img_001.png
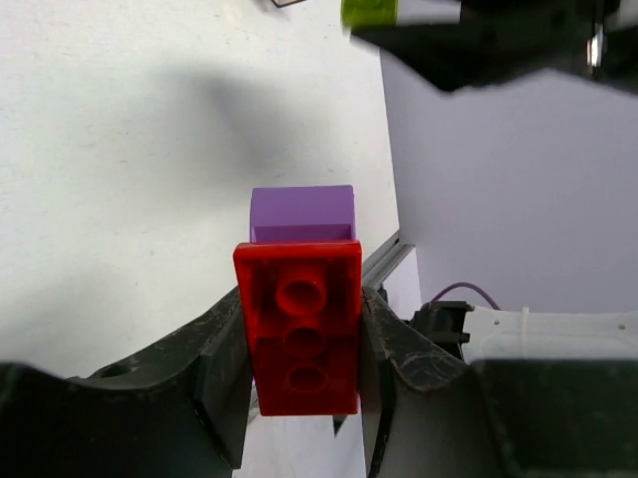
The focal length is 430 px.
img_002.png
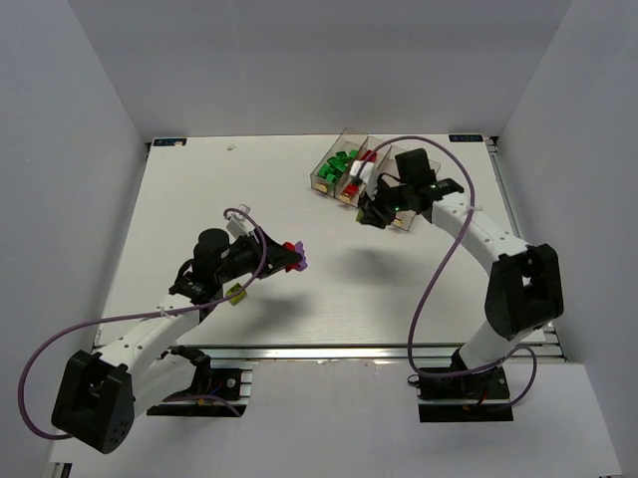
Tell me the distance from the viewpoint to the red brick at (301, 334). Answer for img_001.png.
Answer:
~12.4 cm
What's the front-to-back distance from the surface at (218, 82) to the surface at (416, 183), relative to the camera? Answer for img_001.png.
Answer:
~42.0 cm
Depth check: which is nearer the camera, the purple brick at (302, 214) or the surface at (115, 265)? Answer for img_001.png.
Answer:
the purple brick at (302, 214)
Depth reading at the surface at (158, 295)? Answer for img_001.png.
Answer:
~30.0 cm
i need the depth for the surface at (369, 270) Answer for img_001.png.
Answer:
~65.2 cm
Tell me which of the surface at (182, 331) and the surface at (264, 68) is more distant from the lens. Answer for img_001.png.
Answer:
the surface at (264, 68)
